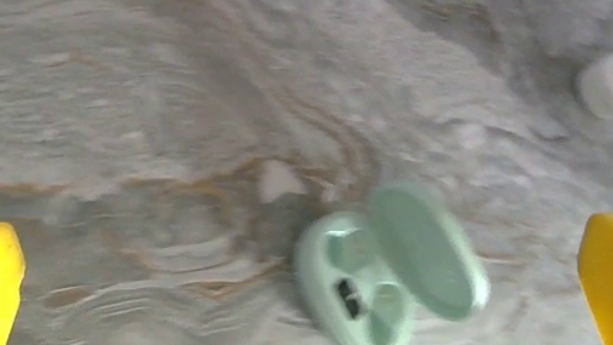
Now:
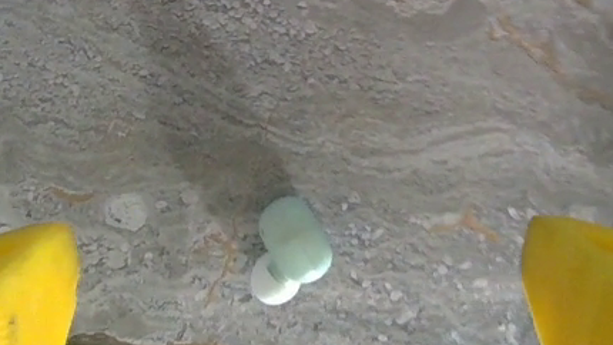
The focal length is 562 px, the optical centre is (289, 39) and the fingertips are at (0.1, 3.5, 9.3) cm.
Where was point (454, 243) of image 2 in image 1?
[71, 74]
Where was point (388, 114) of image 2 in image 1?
out of view
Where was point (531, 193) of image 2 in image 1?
[118, 37]
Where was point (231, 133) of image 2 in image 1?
out of view
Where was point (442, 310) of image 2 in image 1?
[76, 126]
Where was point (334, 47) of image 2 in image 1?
out of view
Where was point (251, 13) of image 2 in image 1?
out of view
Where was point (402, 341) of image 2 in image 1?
[49, 155]
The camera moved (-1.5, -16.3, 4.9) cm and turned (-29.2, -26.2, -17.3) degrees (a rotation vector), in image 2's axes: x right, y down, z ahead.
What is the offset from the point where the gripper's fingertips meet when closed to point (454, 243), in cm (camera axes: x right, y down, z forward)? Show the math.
Match in image 1: (71, 74)
Lens distortion: small
Without the rotation = (71, 74) rotated by (29.2, 26.2, 17.3) degrees = (377, -256)
Disparity in y = -256 - 243 = -499 px
Pixels from centre = -256 - 39 = -295 px
Depth = (focal length · move down - pixels from centre · move ahead) / disparity = (562 · (-16.3) - (-295) · 4.9) / (-499) = (-9160.6 - (-1445.5)) / (-499) = -7715.1 / (-499) = 15.5 cm
Right of the camera = (x - centre x) · depth / focal length = (454 - 289) · 15.5 / 562 = 4.6 cm
Down from the camera = (y - centre y) · depth / focal length = (243 - 39) · 15.5 / 562 = 5.6 cm
From the fingertips = (right, down, depth) - fingertips = (4.6, 5.6, 15.5) - (0.1, 3.5, 9.3) = (4.5, 2.1, 6.2) cm
Between the fingers? no
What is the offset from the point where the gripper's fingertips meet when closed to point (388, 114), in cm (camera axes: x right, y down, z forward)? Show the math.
Match in image 1: out of view, so can't triangulate
Depth by eye ≈ 14.5 cm
Right of the camera = (x - centre x) · depth / focal length = (388 - 289) · 14.5 / 562 = 2.6 cm
Down from the camera = (y - centre y) · depth / focal length = (114 - 39) · 14.5 / 562 = 1.9 cm
From the fingertips = (right, down, depth) - fingertips = (2.6, 1.9, 14.5) - (0.1, 3.5, 9.3) = (2.5, -1.6, 5.2) cm
Between the fingers? no
